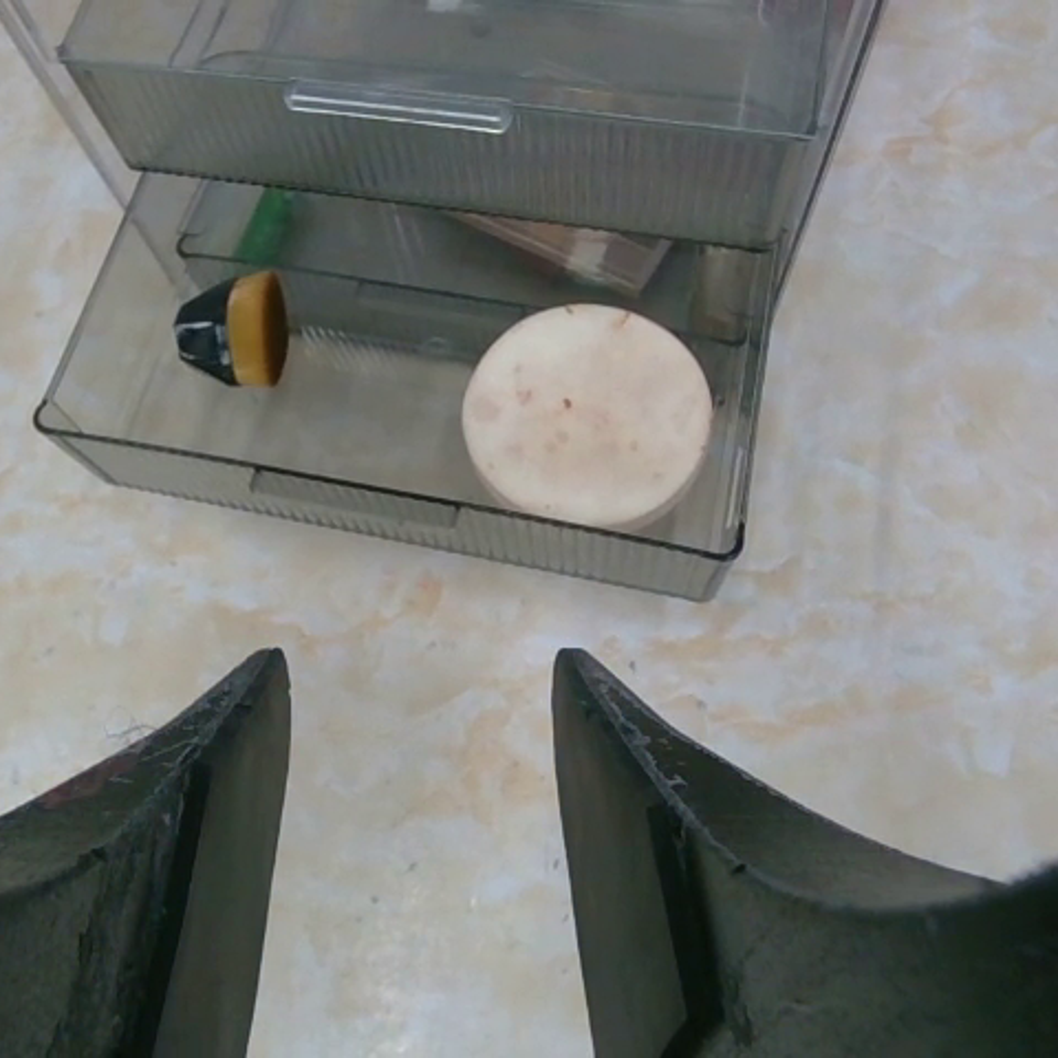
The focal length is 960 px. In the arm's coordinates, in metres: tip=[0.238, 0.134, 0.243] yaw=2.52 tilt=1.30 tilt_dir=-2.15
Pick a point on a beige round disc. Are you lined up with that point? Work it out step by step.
Beige round disc: pixel (591, 395)
Going straight down, the gripper lands at: (516, 844)
Gap right in the picture ≈ 0.036 m
Gap up in the picture ≈ 0.144 m
Picture right, in the arm's axes = (cos(yaw), sin(yaw)) = (cos(2.52), sin(2.52)) = (-0.813, 0.582)
Picture up, in the arm's axes = (-sin(yaw), cos(yaw)) = (-0.582, -0.813)
Move = gap right × picture right + gap up × picture up = 0.036 × (-0.813, 0.582) + 0.144 × (-0.582, -0.813) = (-0.113, -0.096) m
New position = tip + move = (0.238, 0.134) + (-0.113, -0.096) = (0.125, 0.038) m
Distance to move = √((-0.113)² + (-0.096)²) = 0.148 m
Lined up (within 0.02 m)? 0.148 ≥ 0.02, so no
